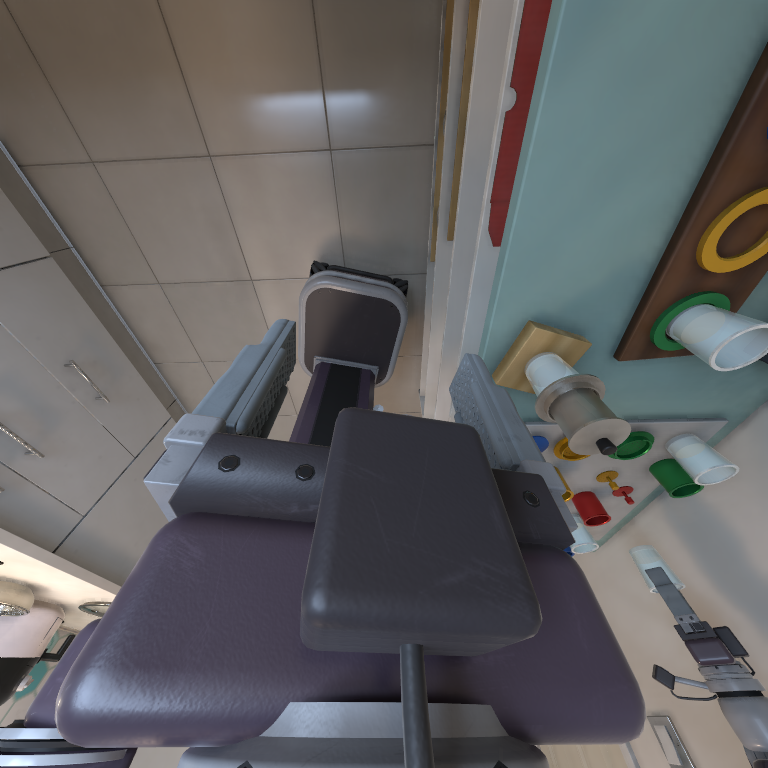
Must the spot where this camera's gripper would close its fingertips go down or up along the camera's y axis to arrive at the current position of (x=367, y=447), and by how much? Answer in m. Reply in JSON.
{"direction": "down", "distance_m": 0.027}

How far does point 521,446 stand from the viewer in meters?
0.102

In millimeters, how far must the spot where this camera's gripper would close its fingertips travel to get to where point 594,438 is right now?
260

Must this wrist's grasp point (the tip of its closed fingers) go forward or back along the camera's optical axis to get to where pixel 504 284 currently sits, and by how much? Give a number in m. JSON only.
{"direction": "forward", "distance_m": 0.182}

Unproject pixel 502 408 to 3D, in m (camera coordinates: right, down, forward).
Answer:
(0.052, 0.011, 0.119)

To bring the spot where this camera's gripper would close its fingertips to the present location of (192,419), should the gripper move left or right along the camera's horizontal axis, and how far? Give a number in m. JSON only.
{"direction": "left", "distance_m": 0.055}

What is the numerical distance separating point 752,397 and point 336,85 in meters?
1.227

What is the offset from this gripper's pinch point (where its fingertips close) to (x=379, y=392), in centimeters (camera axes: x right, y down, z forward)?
(-2.3, 6.4, 136.9)

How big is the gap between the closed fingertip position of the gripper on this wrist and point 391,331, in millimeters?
878

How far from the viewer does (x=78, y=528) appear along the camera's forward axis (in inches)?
39.56

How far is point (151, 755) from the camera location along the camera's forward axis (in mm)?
1624

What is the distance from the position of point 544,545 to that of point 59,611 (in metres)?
2.058

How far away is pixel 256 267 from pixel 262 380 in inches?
47.81

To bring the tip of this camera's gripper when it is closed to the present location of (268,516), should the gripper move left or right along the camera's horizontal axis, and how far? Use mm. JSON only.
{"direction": "left", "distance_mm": 22}

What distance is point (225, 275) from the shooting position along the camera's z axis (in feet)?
3.710

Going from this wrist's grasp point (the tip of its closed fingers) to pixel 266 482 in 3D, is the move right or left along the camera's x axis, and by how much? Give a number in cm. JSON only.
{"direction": "left", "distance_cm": 2.4}

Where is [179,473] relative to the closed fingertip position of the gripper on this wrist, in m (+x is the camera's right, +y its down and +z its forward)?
(-0.050, 0.039, -0.088)

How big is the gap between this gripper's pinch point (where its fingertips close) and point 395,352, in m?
0.926

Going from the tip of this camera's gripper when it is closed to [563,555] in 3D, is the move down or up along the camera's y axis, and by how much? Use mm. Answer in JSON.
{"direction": "down", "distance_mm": 56}

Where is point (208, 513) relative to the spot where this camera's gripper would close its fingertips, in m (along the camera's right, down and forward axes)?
(-0.034, 0.043, -0.101)
